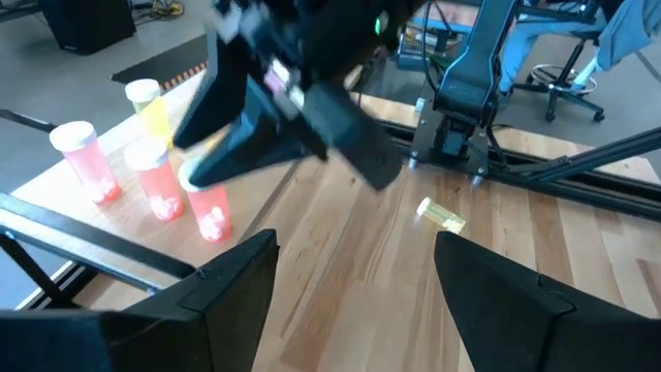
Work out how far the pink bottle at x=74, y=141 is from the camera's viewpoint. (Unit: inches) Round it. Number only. 9
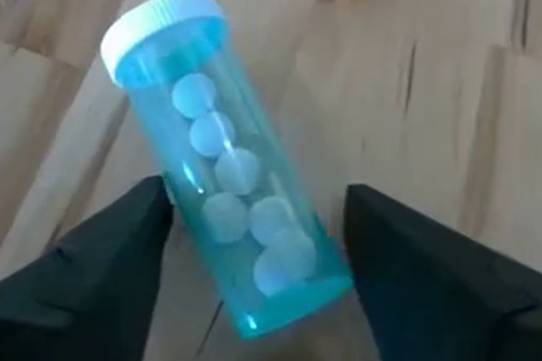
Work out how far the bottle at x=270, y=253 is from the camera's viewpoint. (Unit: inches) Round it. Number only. 3
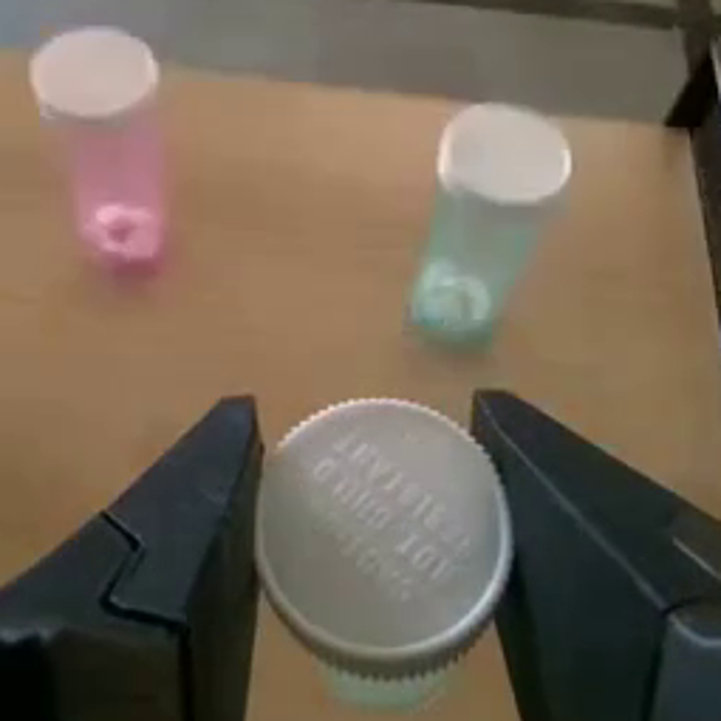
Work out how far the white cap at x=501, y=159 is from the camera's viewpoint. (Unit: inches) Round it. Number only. 7
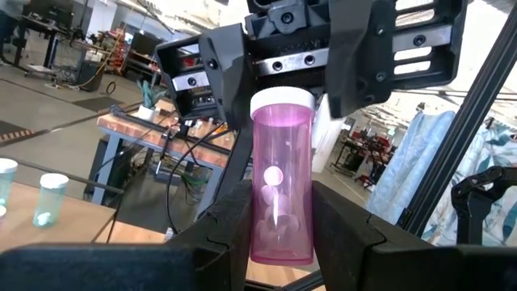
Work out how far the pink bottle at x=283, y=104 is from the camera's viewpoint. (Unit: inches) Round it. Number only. 4
